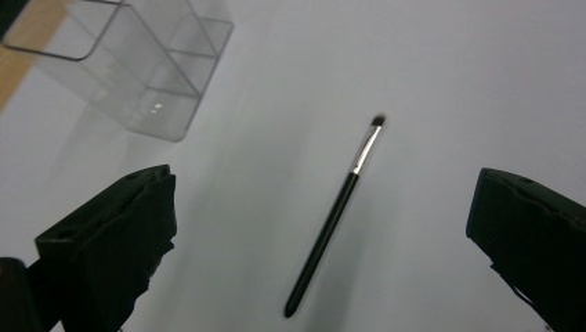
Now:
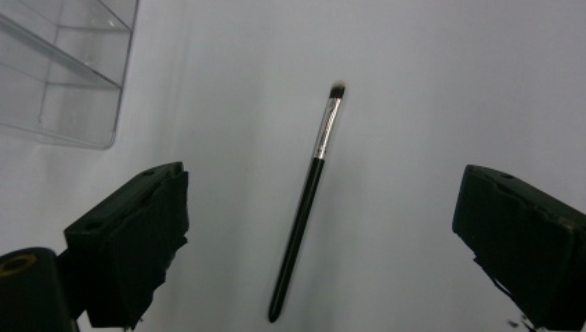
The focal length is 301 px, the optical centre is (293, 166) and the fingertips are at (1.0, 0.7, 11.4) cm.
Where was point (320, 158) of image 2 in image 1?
[356, 174]
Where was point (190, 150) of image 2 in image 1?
[244, 151]
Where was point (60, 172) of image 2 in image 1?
[136, 155]
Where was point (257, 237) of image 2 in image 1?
[287, 235]
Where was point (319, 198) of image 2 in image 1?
[350, 208]
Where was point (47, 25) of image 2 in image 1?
[159, 47]
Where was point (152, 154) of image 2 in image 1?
[213, 151]
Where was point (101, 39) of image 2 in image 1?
[194, 61]
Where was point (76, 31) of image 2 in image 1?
[179, 53]
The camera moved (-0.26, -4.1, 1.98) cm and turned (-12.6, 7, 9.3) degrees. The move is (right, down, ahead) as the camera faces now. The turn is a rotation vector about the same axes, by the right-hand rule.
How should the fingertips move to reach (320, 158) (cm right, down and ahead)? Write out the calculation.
In image 1: (356, 174)
Lens distortion: small
Without the rotation = (356, 174) rotated by (12.6, -7, -9.3) degrees = (314, 100)
Disparity in y = 100 − 158 = -58 px
Pixels from centre = 100 − 166 = -66 px
Depth = (focal length × move down − pixels from centre × move ahead) / disparity = (301 × (-4.1) − (-66) × 1.98) / (-58) = (-1234.1 − (-130.68)) / (-58) = -1103.42 / (-58) = 19.0 cm
Right of the camera = (x − centre x) × depth / focal length = (320 − 293) × 19.0 / 301 = 1.7 cm
Down from the camera = (y − centre y) × depth / focal length = (158 − 166) × 19.0 / 301 = -0.5 cm
Offset = (right, down, depth) − fingertips = (1.7, -0.5, 19.0) − (1.0, 0.7, 11.4) = (0.7, -1.2, 7.6) cm
If I closed now, would that point be between the fingertips? no
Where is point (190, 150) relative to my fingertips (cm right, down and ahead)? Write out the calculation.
In image 1: (244, 151)
Lens distortion: small
Without the rotation = (244, 151) rotated by (12.6, -7, -9.3) degrees = (195, 93)
Disparity in y = 93 − 150 = -57 px
Pixels from centre = 93 − 166 = -73 px
Depth = (focal length × move down − pixels from centre × move ahead) / disparity = (301 × (-4.1) − (-73) × 1.98) / (-57) = (-1234.1 − (-144.54)) / (-57) = -1089.56 / (-57) = 19.1 cm
Right of the camera = (x − centre x) × depth / focal length = (190 − 293) × 19.1 / 301 = -6.5 cm
Down from the camera = (y − centre y) × depth / focal length = (150 − 166) × 19.1 / 301 = -1.0 cm
Offset = (right, down, depth) − fingertips = (-6.5, -1.0, 19.1) − (1.0, 0.7, 11.4) = (-7.5, -1.7, 7.7) cm
If I closed now, would that point be between the fingertips? no
